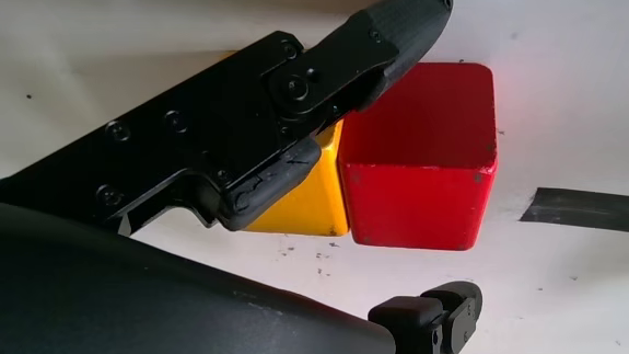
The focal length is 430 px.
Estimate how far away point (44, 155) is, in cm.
22.2
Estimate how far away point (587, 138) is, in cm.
17.1
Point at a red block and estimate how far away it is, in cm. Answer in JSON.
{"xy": [421, 170], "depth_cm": 12.8}
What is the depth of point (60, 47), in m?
0.166
